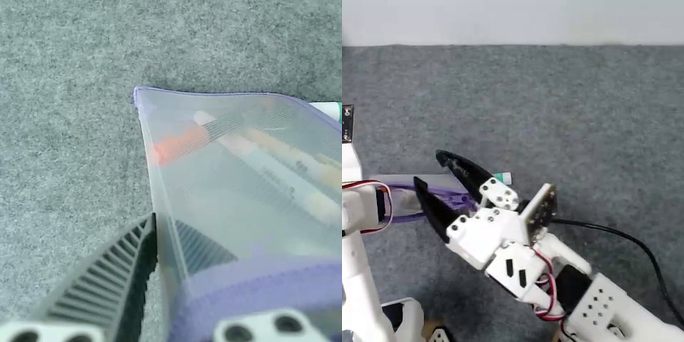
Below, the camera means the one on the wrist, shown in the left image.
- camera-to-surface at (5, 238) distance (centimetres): 28
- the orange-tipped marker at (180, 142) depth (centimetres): 21
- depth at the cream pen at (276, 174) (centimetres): 19
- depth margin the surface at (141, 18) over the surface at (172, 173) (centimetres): 9
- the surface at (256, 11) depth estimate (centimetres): 27
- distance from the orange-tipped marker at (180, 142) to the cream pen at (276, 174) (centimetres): 6
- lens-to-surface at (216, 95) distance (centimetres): 26
